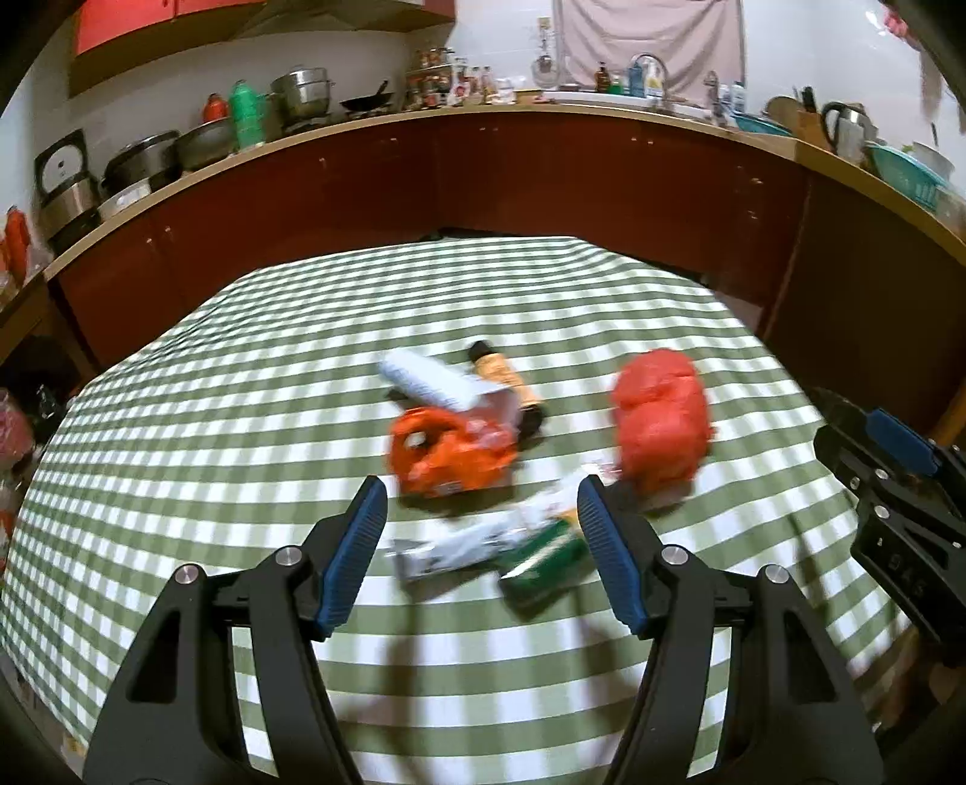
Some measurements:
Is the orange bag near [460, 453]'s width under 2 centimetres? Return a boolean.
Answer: False
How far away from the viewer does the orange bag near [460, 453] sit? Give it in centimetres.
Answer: 16.9 centimetres.
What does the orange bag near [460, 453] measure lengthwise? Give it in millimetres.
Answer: 60 millimetres.
